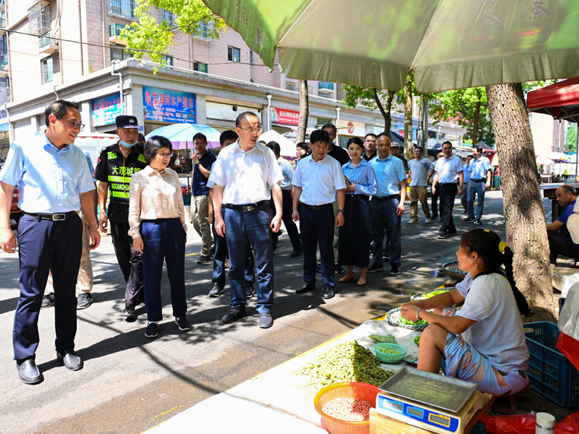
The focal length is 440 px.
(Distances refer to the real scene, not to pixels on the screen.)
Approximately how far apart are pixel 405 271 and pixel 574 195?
2729 mm

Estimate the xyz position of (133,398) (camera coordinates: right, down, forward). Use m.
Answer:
(-1.17, 1.37, 3.28)

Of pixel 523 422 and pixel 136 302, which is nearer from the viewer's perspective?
pixel 523 422

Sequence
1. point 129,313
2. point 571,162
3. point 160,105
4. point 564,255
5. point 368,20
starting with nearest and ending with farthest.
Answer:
point 368,20 → point 129,313 → point 564,255 → point 160,105 → point 571,162

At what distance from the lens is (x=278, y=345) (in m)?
4.22

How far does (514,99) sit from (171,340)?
4179mm

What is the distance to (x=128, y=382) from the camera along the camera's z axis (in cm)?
352

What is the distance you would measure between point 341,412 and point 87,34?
26.3 metres

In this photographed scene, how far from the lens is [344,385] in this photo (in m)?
3.00

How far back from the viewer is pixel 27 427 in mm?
2932

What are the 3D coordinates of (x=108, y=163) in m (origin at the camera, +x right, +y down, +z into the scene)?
(-2.11, -0.62, 5.09)

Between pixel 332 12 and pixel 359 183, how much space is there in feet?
10.9

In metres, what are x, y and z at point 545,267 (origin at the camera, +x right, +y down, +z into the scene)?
(2.48, 0.50, 4.26)

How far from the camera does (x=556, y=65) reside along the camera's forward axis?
358cm

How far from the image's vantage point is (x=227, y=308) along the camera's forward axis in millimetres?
5301

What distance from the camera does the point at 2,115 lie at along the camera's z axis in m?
32.5

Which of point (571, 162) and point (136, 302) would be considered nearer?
point (136, 302)

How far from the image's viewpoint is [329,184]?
568 cm

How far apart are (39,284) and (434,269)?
222 inches

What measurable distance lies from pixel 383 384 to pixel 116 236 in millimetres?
3713

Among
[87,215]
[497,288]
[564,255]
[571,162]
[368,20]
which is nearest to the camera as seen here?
[497,288]

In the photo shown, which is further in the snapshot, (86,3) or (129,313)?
(86,3)

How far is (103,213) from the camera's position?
5.18 m
